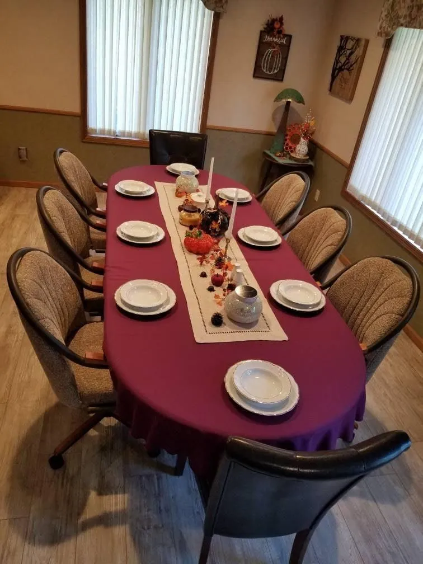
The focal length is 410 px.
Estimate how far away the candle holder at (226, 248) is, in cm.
192.2
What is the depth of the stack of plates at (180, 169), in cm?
296.9
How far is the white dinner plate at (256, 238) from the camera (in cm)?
212.7
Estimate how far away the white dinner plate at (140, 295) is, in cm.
157.9
